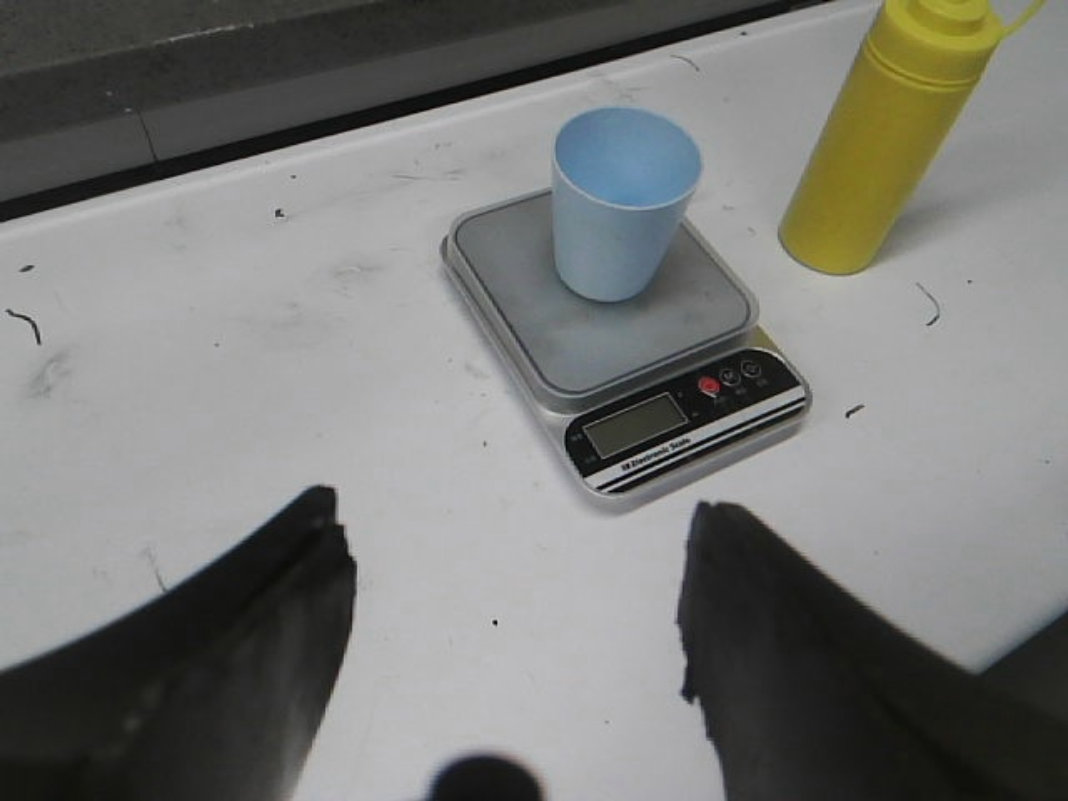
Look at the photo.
Q1. how long is the thing, the cup seen at (624, 162)
No need to be exact.
A1. 4 in, roughly.

Q2. Could you tell me whether the cup seen at (624, 162) would fit into a gap 5 in wide? Yes or no?
A2. yes

Q3. From this vantage point, how far off is the cup seen at (624, 162)? No need to be exact.
A3. Roughly 17 in.

